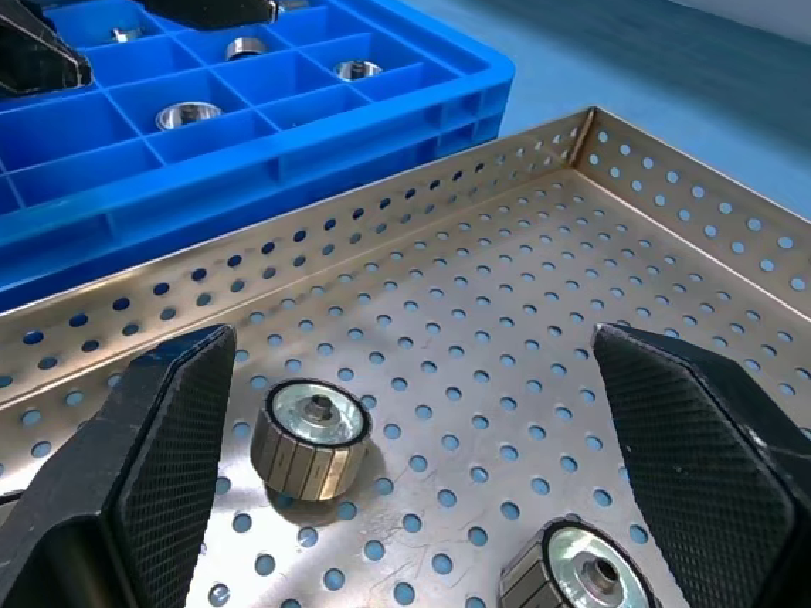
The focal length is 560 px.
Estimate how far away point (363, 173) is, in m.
0.254
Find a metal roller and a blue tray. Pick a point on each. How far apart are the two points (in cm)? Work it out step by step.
Metal roller: at (311, 431), depth ≈ 16.5 cm
Blue tray: at (97, 210), depth ≈ 18.8 cm
Gap in the image plane ≈ 10.2 cm
Depth gap = 18.8 - 16.5 = 2.3 cm
Distance = √(gap in the image plane² + depth gap²) = √(10.2² + 2.3²) = 10.5 cm
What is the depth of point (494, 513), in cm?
17.7
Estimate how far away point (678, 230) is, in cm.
28.3
